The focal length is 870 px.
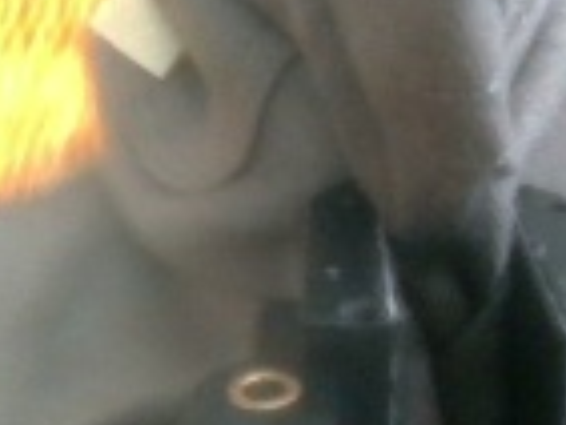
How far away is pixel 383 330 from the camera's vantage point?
0.08 m

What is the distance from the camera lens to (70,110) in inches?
9.89

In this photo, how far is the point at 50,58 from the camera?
0.844 ft

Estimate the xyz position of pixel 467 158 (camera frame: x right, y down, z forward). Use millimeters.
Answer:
(19, -5, 87)

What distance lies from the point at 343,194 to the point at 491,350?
27 millimetres

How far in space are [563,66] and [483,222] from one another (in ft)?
0.19

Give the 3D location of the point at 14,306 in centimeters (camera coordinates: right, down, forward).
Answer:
(-6.5, 2.3, 21.8)

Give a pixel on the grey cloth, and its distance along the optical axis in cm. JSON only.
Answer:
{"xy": [443, 86], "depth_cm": 8.5}

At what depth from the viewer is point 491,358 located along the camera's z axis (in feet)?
0.30

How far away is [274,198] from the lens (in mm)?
117

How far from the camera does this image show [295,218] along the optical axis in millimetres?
115

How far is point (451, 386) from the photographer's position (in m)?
0.09

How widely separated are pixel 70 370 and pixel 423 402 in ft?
0.43

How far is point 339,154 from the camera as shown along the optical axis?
0.11 m
